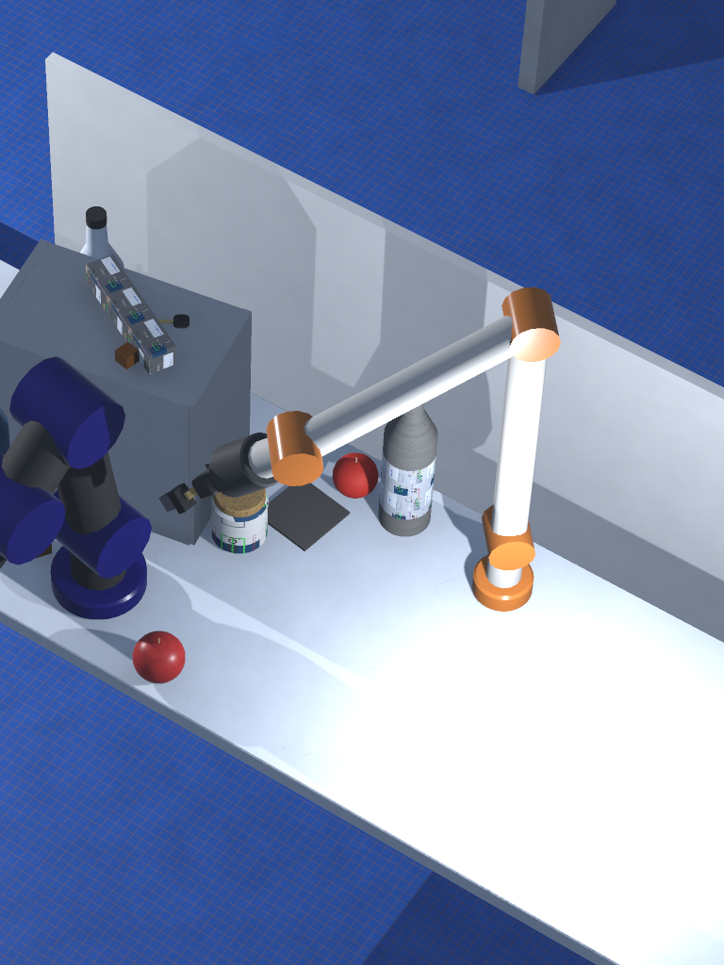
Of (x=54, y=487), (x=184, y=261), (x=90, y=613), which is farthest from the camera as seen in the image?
(x=184, y=261)

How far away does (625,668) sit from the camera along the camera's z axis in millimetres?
4462

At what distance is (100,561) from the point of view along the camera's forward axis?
4.364 metres

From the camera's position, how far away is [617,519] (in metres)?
4.960

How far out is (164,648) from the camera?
4.371m

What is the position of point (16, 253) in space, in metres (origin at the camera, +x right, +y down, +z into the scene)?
(-0.642, -0.425, 5.930)

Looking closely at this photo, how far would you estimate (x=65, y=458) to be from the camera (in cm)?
414.3

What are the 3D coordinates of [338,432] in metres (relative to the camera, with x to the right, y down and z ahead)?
(-0.029, -0.064, 4.055)

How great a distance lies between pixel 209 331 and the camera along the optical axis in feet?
14.495

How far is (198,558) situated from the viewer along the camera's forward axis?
455.5 cm

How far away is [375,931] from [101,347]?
1173mm

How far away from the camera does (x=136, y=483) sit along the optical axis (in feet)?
14.796

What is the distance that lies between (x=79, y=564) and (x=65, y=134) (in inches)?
37.79

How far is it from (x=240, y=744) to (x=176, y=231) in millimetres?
1084

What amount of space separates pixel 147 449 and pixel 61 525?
0.290 m

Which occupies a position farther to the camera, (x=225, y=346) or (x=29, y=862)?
(x=29, y=862)

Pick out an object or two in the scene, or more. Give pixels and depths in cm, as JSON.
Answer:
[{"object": "box", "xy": [130, 314], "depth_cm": 438.1}, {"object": "key", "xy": [177, 320], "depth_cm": 442.3}]

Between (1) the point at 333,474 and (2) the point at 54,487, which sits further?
(1) the point at 333,474
